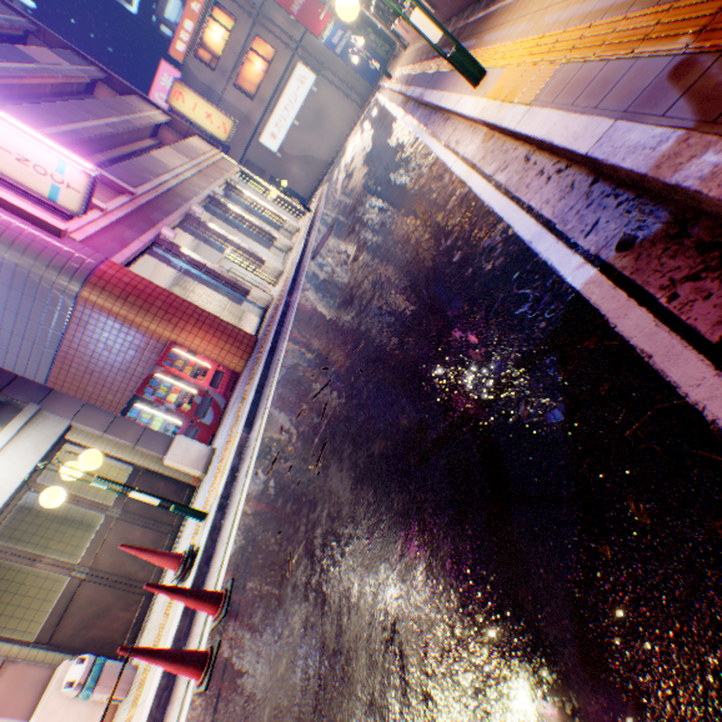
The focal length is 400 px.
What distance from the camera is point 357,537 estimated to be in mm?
2893

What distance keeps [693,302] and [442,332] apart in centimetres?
181

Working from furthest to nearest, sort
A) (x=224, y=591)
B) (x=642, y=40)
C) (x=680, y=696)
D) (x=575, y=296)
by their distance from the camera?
(x=224, y=591), (x=642, y=40), (x=575, y=296), (x=680, y=696)

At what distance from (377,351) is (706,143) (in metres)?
3.04

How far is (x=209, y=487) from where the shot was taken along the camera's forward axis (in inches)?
297

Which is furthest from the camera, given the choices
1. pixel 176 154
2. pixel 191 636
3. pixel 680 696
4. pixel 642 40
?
pixel 176 154

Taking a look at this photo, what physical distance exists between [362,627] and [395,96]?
1775cm

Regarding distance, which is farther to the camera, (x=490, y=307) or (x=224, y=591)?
(x=224, y=591)

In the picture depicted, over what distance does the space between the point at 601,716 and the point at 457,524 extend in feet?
3.09

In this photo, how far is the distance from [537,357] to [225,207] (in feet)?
62.2

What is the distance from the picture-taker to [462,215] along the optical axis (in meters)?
4.04

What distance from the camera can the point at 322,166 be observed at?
31722 mm

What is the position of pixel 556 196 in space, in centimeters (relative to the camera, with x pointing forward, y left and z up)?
(274, -138, 116)

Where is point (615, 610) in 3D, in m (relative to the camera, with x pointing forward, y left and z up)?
(1.34, -0.85, -0.83)

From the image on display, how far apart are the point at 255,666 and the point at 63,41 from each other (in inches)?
1082

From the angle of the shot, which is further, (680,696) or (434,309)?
(434,309)

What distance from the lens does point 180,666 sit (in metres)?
3.95

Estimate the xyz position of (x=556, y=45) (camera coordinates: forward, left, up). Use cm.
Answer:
(350, -179, 289)

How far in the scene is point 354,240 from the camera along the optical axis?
8.37 metres

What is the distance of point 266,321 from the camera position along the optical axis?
13.2 meters

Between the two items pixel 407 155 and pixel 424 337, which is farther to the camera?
pixel 407 155

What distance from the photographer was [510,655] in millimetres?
1578

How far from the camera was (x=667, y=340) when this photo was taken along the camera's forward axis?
160 centimetres
